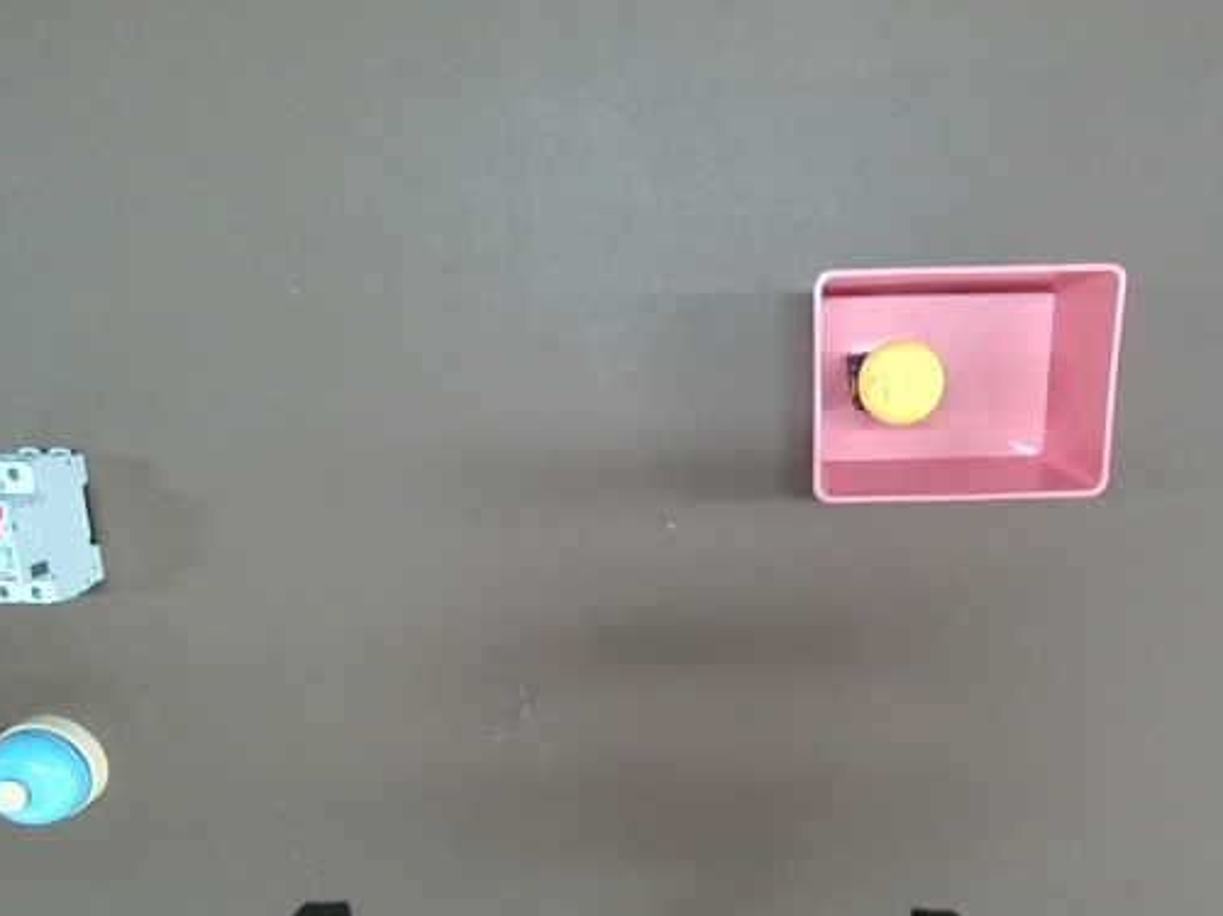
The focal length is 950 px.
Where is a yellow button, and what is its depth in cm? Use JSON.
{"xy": [899, 384], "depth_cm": 43.4}
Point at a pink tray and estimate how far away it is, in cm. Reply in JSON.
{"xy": [1024, 335], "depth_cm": 50.6}
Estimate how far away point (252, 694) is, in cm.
56.7
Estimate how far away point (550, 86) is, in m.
0.473
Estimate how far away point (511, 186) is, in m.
0.486
